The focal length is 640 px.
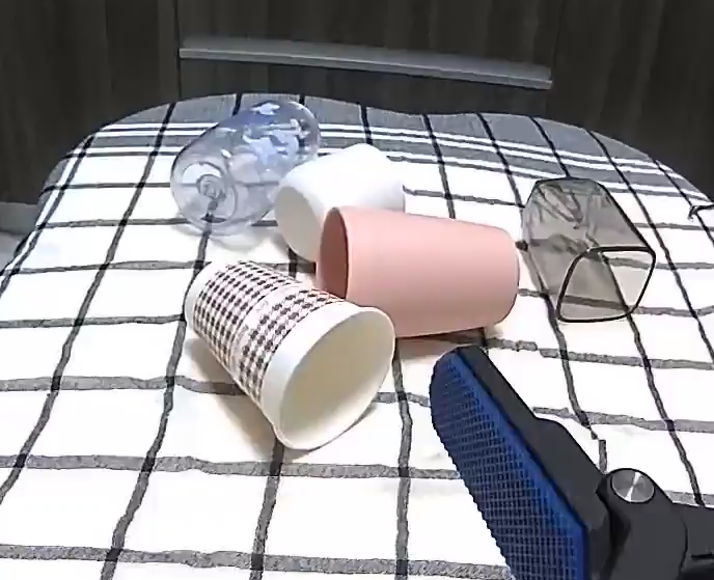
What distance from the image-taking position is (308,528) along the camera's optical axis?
267mm

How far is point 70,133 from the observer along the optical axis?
0.974 meters

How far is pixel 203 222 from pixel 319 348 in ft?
0.586

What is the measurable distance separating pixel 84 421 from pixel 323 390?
4.57 inches

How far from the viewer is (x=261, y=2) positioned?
2.783ft

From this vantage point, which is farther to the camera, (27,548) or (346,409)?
(346,409)

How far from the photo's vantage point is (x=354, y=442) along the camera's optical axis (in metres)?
0.307

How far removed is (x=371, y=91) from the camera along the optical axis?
3.067 ft

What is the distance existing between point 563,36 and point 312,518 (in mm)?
844

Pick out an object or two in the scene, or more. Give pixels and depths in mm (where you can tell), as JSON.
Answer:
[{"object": "checked cloth", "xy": [132, 516], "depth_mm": 254}, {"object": "pink cup", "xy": [418, 269], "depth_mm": 323}, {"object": "patterned paper cup", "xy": [283, 350], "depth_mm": 267}, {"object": "white cup", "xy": [334, 184], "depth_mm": 382}, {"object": "clear printed glass", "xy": [241, 165]}]

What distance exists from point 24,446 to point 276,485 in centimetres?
11.9

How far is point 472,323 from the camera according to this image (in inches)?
13.89

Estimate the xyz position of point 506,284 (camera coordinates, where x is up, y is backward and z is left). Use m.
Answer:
(0.001, -0.349, -0.084)

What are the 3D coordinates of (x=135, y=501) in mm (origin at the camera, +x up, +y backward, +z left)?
(-96, -260, 91)

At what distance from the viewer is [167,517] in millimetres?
258

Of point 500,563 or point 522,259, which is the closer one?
point 500,563

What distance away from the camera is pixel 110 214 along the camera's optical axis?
0.427 meters

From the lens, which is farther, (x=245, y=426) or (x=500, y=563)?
(x=245, y=426)
